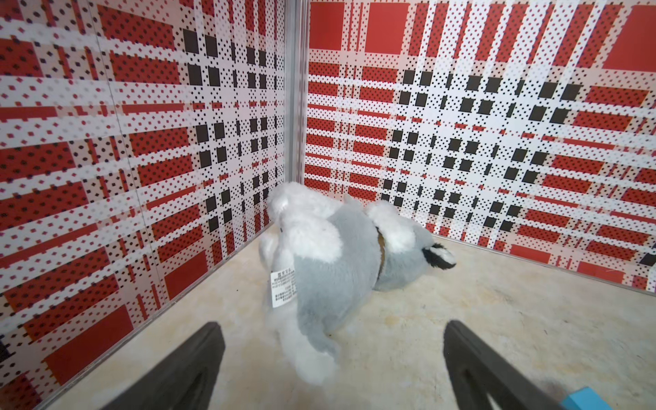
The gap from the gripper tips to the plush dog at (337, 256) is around 126 millimeters.
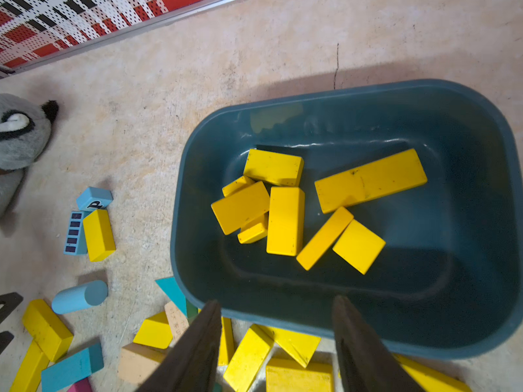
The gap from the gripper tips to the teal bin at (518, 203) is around 149 millimeters.
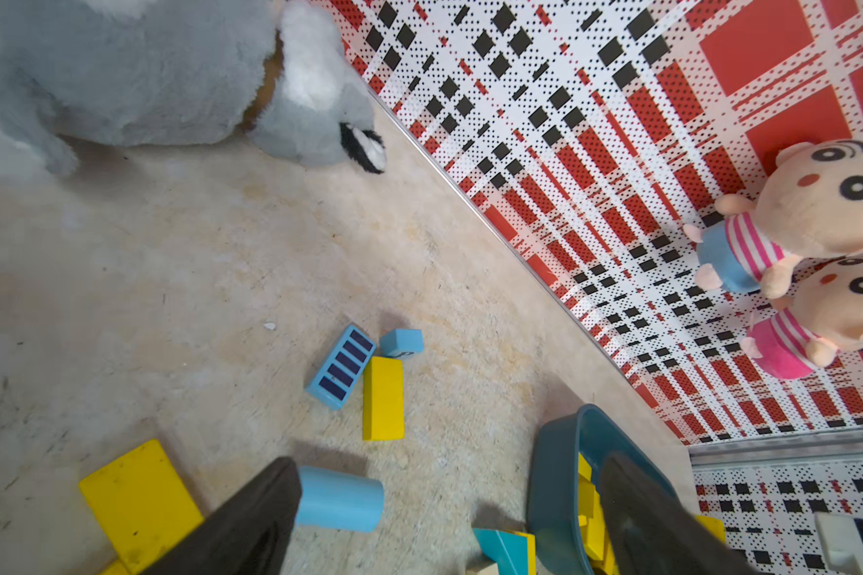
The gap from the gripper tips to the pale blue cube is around 191 millimeters.
